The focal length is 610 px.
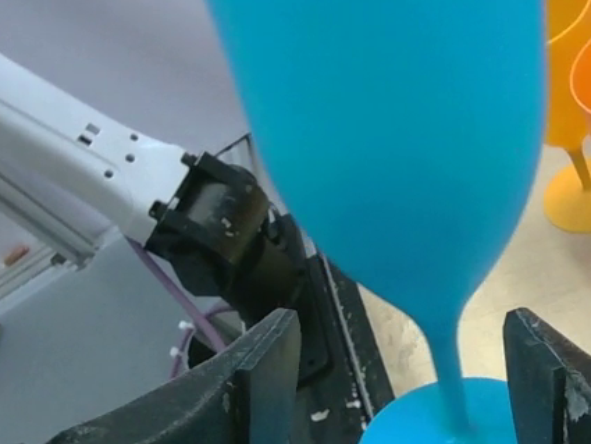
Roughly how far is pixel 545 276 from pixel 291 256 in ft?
0.761

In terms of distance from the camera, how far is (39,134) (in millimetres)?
432

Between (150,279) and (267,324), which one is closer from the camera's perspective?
(267,324)

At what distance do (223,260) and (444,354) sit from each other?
28.4 centimetres

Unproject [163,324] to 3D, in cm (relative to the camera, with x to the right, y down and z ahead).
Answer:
(-12.6, 10.2, 62.1)

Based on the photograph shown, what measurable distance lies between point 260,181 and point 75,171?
0.931 ft

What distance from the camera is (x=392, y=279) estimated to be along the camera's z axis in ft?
0.513

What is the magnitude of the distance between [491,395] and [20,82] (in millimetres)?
370

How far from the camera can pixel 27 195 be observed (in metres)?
0.761

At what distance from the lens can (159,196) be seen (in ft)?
1.459

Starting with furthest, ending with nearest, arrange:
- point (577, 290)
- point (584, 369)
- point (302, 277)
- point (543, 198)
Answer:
point (302, 277) → point (543, 198) → point (577, 290) → point (584, 369)

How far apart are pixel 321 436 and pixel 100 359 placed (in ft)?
0.996

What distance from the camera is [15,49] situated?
0.685 meters

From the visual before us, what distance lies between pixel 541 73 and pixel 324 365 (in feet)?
1.199

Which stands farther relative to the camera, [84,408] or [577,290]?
[84,408]

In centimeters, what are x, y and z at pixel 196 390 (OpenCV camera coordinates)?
(-1.5, 2.6, 9.5)

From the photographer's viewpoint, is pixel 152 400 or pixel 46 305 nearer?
pixel 152 400

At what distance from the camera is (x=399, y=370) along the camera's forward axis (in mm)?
434

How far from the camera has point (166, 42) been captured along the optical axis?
70.2cm

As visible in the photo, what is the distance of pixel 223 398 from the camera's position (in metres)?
0.091

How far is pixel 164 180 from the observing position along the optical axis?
450 mm

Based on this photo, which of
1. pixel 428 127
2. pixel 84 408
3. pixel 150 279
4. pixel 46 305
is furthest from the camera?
pixel 46 305

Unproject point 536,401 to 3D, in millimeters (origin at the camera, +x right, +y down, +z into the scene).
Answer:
(44, 33, 103)
